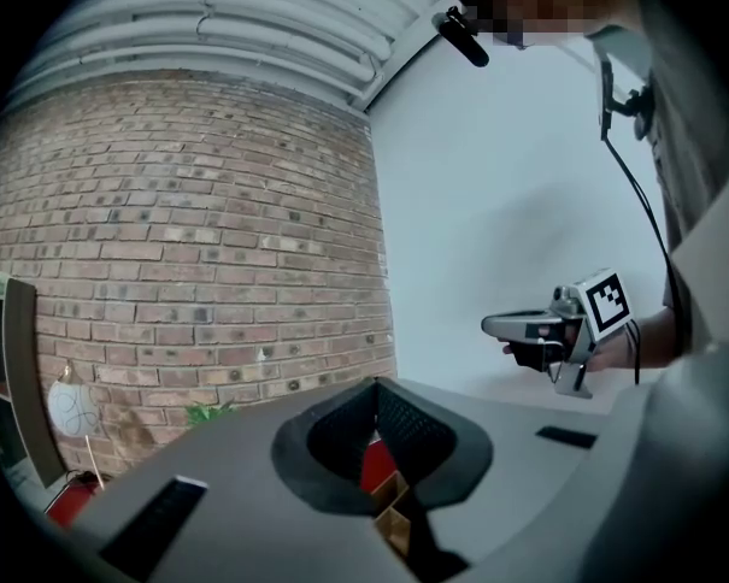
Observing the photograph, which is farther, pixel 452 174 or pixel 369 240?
pixel 369 240

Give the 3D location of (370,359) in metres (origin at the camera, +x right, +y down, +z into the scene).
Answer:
(0.023, 0.277, 0.711)

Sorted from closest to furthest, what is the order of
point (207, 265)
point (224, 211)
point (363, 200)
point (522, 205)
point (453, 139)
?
point (522, 205), point (207, 265), point (224, 211), point (453, 139), point (363, 200)

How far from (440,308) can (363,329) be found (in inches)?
12.06

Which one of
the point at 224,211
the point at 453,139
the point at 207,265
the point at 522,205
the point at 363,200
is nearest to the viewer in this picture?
the point at 522,205

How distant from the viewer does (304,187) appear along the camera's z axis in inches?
26.17

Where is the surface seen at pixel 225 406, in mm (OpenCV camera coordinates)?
(-404, 336, 406)

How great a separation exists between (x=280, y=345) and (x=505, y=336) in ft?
1.877

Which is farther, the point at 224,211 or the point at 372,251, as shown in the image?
the point at 372,251

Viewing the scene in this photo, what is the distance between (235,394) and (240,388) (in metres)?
0.024

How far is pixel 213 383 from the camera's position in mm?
404

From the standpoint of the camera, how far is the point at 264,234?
21.99 inches

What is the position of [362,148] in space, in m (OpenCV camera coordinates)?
(-0.020, -0.844, 0.904)

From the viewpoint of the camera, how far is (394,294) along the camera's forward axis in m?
0.808

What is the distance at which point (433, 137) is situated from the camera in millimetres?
619

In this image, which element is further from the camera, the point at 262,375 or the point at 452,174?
the point at 452,174

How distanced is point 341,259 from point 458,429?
2.281 feet

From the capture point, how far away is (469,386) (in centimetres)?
51.1

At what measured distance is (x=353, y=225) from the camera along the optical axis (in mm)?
773

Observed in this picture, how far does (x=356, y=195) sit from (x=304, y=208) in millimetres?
288

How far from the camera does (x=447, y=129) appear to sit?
55.8 cm

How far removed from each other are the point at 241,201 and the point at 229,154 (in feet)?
0.756

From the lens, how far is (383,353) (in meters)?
0.753
